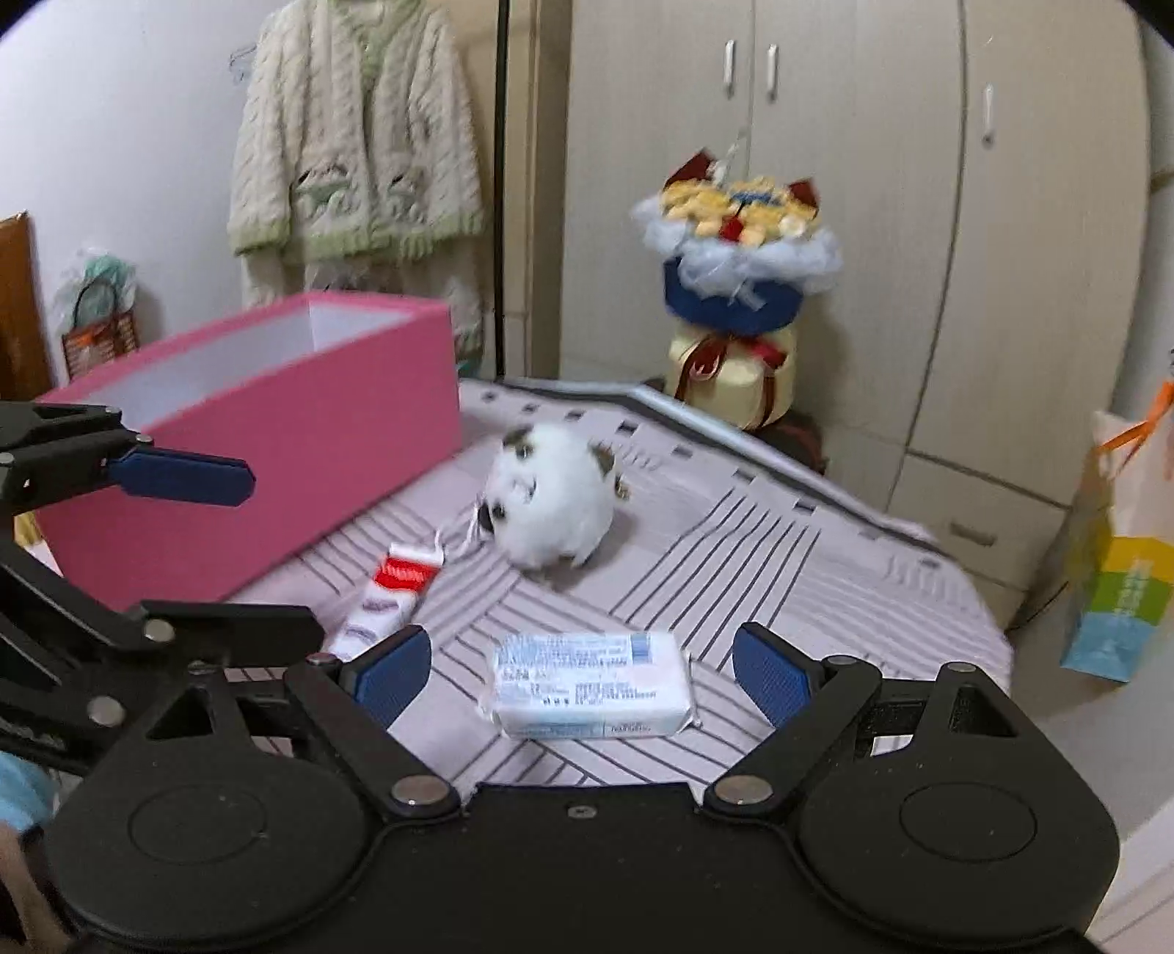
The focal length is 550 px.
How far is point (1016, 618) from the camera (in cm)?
81.3
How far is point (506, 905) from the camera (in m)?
0.040
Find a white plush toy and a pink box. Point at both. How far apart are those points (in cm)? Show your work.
White plush toy: pixel (552, 488), depth ≈ 26.2 cm
Pink box: pixel (332, 392), depth ≈ 28.5 cm
Gap in the image plane ≈ 14.0 cm
Depth gap = 28.5 − 26.2 = 2.3 cm
Total distance = √(gap in the image plane² + depth gap²) = √(14.0² + 2.3²) = 14.2 cm
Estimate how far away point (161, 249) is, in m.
1.058
